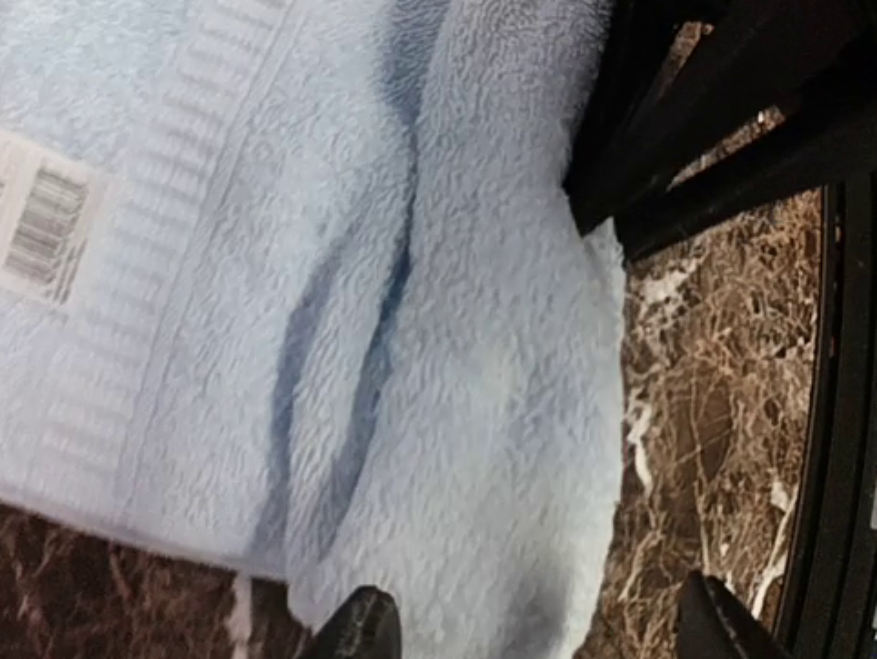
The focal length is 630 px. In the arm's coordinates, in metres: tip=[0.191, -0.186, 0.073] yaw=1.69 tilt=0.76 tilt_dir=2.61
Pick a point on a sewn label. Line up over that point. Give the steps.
Sewn label: pixel (28, 201)
Going straight down, the gripper lands at: (468, 567)
Offset right in the image ≈ -0.094 m
Offset up in the image ≈ 0.074 m
Image right, in the arm's axes = (cos(yaw), sin(yaw)) = (cos(1.69), sin(1.69)) = (-0.119, 0.993)
Image up, in the arm's axes = (-sin(yaw), cos(yaw)) = (-0.993, -0.119)
Move = offset right × image right + offset up × image up = -0.094 × (-0.119, 0.993) + 0.074 × (-0.993, -0.119) = (-0.062, -0.102) m
Goal = tip + move = (0.191, -0.186) + (-0.062, -0.102) = (0.129, -0.288) m
Length of the move = √((-0.062)² + (-0.102)²) = 0.119 m
Lined up already (within 0.02 m)? 0.119 ≥ 0.02, so no
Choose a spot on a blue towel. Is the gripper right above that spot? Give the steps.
Blue towel: pixel (292, 314)
Going straight down, the gripper lands at: (468, 567)
Offset right in the image ≈ -0.032 m
Offset up in the image ≈ 0.052 m
Image right, in the arm's axes = (cos(yaw), sin(yaw)) = (cos(1.69), sin(1.69)) = (-0.119, 0.993)
Image up, in the arm's axes = (-sin(yaw), cos(yaw)) = (-0.993, -0.119)
Move = offset right × image right + offset up × image up = -0.032 × (-0.119, 0.993) + 0.052 × (-0.993, -0.119) = (-0.048, -0.038) m
Goal = tip + move = (0.191, -0.186) + (-0.048, -0.038) = (0.143, -0.224) m
Length of the move = √((-0.048)² + (-0.038)²) = 0.061 m
Lined up (within 0.02 m)? 0.061 ≥ 0.02, so no
